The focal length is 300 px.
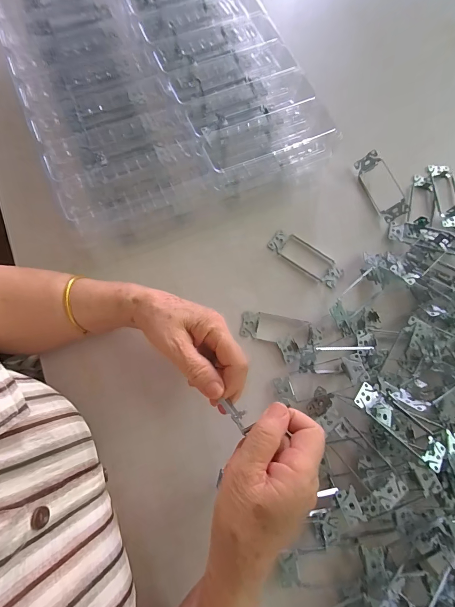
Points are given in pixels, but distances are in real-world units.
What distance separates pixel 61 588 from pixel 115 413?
0.592 feet

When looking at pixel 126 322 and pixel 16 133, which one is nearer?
pixel 126 322

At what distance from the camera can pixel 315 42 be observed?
51.8 cm

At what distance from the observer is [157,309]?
0.959 ft

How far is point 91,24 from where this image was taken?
17.00 inches

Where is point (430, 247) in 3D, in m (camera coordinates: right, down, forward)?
(0.276, -0.076, 0.410)

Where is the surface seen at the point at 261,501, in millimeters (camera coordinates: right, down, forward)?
(25, 146, 222)

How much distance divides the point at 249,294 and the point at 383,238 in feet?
0.693

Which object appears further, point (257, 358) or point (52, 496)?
point (257, 358)

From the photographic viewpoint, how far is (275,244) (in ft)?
1.370

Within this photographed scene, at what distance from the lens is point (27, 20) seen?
1.364 ft

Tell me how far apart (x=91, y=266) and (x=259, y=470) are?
32.0 centimetres

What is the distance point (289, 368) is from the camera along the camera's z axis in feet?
1.220

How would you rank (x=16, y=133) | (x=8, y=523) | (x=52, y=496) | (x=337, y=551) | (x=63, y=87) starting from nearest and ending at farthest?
(x=8, y=523)
(x=52, y=496)
(x=337, y=551)
(x=63, y=87)
(x=16, y=133)

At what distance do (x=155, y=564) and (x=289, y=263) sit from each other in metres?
0.379

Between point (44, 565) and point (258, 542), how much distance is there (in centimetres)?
14.1

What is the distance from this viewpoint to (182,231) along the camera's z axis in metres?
0.414

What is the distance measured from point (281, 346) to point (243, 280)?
0.332 feet

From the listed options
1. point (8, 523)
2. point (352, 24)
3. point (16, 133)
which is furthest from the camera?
point (352, 24)

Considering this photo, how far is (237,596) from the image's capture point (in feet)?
0.709

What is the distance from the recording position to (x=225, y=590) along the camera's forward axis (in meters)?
0.219

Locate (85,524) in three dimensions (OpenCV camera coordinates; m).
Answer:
(-0.106, 0.164, 0.224)

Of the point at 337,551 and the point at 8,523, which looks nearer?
the point at 8,523
